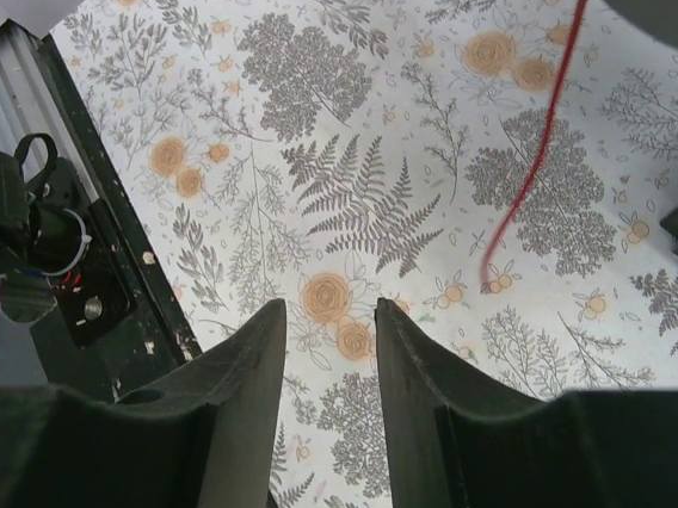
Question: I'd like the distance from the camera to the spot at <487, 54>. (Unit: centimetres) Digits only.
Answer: 38

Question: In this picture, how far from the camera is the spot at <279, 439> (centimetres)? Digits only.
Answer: 36

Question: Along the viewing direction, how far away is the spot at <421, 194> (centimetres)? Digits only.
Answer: 37

